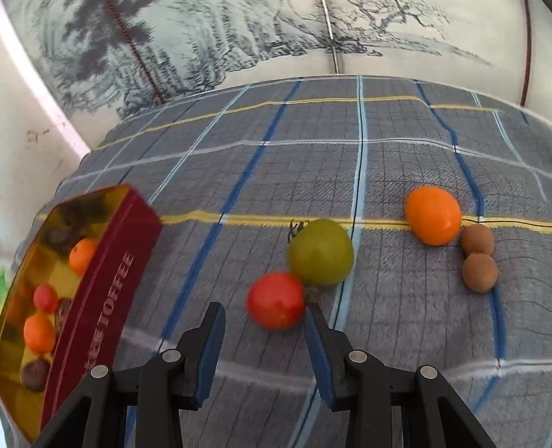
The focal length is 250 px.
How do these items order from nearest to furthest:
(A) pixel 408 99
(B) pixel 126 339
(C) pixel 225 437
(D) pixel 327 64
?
(C) pixel 225 437, (B) pixel 126 339, (A) pixel 408 99, (D) pixel 327 64

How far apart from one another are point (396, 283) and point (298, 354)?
71 mm

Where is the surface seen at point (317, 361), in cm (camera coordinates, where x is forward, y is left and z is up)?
(8.3, -1.7, -5.2)

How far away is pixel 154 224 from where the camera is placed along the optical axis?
0.200 metres

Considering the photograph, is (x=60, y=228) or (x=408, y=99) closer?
(x=60, y=228)

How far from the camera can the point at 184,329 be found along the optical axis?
141 millimetres

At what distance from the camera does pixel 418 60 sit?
15.26 inches

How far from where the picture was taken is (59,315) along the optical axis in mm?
141

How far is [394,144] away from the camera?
0.213 meters

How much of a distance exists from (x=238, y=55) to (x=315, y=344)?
621 mm

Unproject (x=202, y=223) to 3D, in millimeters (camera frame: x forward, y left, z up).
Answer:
(200, 62, 1)

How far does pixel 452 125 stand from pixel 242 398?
333 mm

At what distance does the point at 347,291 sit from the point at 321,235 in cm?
3.9

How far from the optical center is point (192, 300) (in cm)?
15.4

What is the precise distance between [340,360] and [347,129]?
23.5cm

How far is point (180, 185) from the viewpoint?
24.6cm

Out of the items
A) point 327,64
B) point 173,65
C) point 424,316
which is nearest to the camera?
point 424,316

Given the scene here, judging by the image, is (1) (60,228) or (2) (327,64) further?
(2) (327,64)

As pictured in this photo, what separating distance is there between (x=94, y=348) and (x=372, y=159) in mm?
270

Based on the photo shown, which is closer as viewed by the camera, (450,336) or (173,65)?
(450,336)

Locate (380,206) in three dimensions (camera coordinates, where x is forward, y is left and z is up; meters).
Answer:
(0.171, -0.077, 0.014)

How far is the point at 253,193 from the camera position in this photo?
0.209 meters

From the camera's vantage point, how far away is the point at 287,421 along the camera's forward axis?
0.095m
